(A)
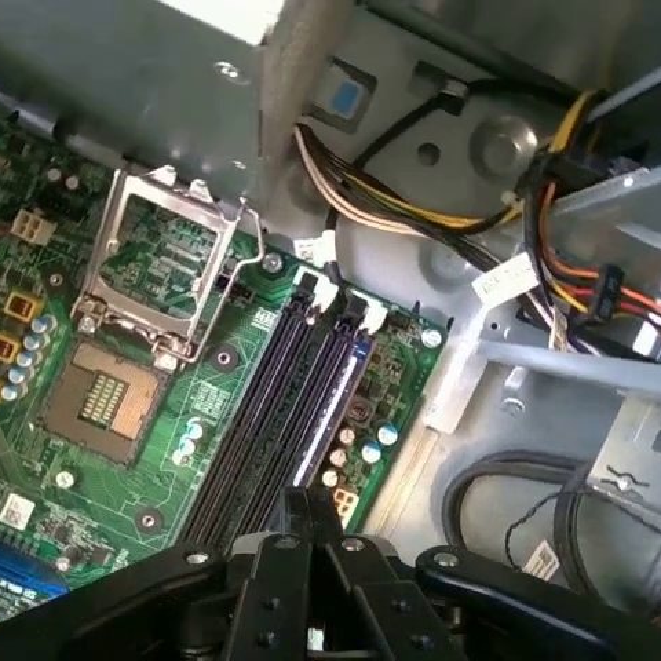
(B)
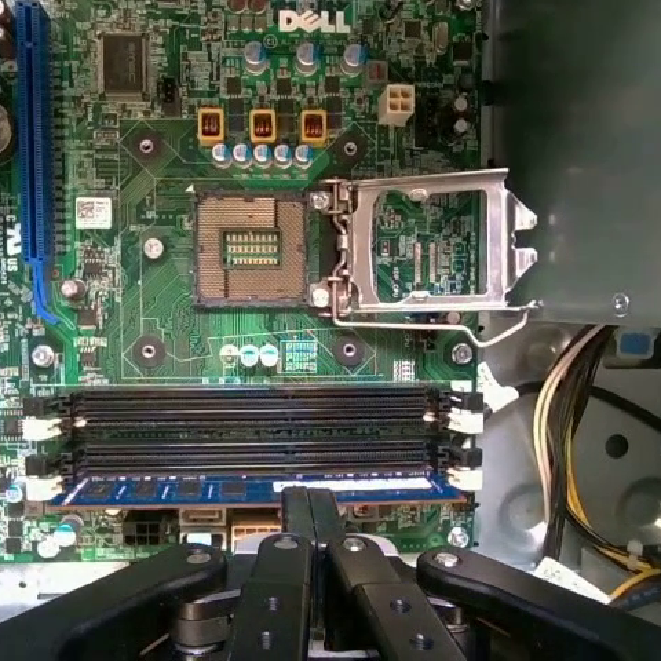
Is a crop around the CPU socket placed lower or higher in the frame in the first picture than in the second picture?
lower
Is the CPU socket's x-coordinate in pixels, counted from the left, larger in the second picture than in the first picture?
yes
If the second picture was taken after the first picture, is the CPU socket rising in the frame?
yes
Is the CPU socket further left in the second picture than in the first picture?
no
